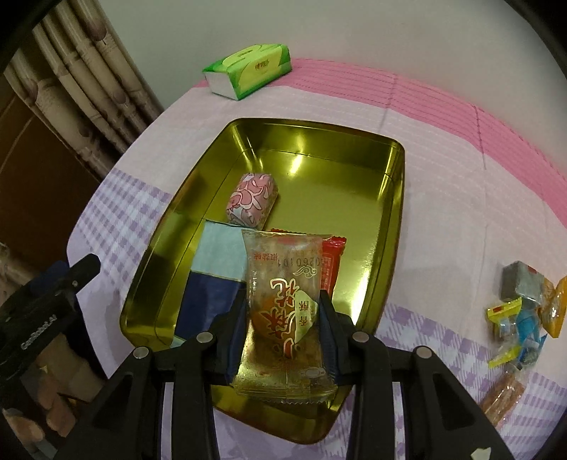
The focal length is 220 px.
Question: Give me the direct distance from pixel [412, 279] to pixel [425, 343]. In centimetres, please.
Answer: 5.5cm

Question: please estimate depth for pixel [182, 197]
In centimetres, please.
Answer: 17.8cm

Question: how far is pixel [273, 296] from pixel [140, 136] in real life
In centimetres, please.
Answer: 43.4cm

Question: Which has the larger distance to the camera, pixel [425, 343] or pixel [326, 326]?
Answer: pixel [425, 343]

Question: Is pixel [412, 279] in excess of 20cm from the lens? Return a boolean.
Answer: false

